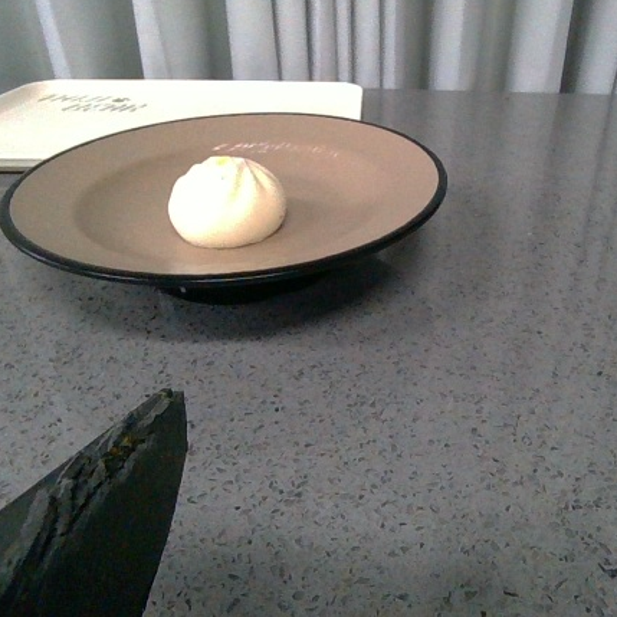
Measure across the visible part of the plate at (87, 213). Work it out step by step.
True span ≈ 21.0 cm
Edge pixels: (1, 228), (445, 174)
Span in pixels = √((445 − 1)² + (228 − 174)²) = 447 px
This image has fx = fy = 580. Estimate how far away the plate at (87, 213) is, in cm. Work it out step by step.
Distance from the camera = focal length × true span / span in pixels = 580 × 21.0 / 447 = 27.2 cm
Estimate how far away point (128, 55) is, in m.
0.733
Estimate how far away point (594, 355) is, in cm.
25.1
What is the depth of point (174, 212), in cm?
28.5
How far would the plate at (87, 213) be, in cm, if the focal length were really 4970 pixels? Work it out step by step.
Distance from the camera = focal length × true span / span in pixels = 4970 × 21.0 / 447 = 233.5 cm
